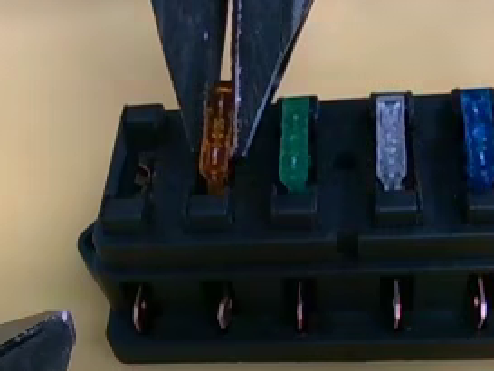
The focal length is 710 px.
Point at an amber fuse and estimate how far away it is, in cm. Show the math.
Position in the image: (218, 158)
Edge pixels: (210, 192), (223, 83)
Apparent span = sqrt((223 - 210)**2 + (192 - 83)**2) = 110 px
Real span ~ 1.9 cm
Depth = focal length * real span / apparent span = 710 * 1.9 / 110 = 12.3 cm
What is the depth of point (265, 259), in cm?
12.4
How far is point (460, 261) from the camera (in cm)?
12.2
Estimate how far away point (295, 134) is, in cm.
12.5
